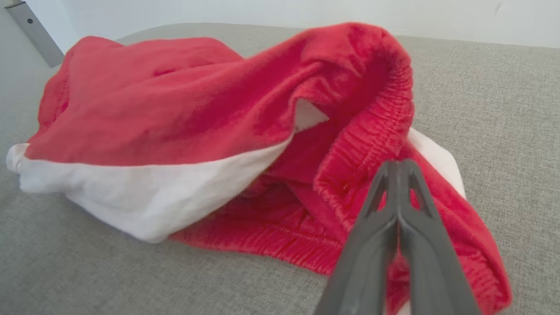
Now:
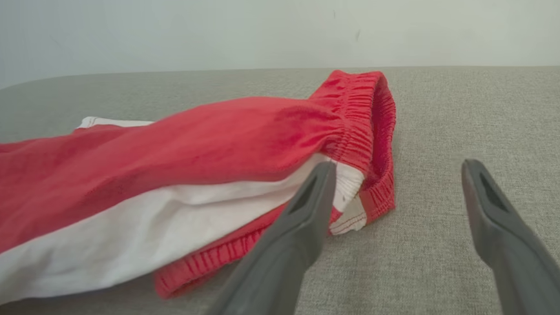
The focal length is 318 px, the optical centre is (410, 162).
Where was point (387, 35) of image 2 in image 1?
[539, 11]
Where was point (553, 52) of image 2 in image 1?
out of view
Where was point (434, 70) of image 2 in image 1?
out of view
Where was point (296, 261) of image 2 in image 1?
on the gripper
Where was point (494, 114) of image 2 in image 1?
out of view
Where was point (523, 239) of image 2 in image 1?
on the gripper
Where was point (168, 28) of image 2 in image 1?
out of view
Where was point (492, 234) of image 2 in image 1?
on the gripper
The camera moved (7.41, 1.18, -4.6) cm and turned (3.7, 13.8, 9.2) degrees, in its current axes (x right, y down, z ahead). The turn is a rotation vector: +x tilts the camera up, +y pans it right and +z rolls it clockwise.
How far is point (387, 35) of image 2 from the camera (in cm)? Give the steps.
In image 1: (539, 11)
Lens distortion: small
Without the rotation = (539, 11) rotated by (-3.7, -13.8, -9.2) degrees = (433, 32)
Shift in x = 433 - 387 = 46 px
Pixels from centre = 433 - 410 = 23 px
Depth = (focal length * move right - pixels from centre * move ahead) / shift = (318 * 7.41 - 23 * (-4.6)) / 46 = (2356.38 - (-105.8)) / 46 = 2462.18 / 46 = 53.5 cm
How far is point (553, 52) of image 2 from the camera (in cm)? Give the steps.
In image 1: out of view, so can't triangulate
Depth by eye ~ 53.0 cm
